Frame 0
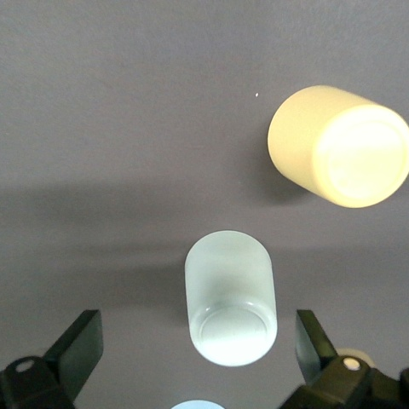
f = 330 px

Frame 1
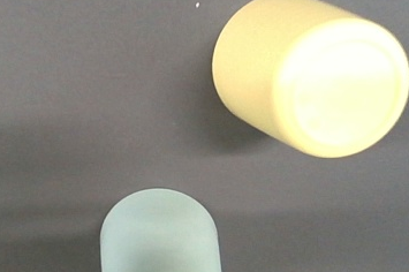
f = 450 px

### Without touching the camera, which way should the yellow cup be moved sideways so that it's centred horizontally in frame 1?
left

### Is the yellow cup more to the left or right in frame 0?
right

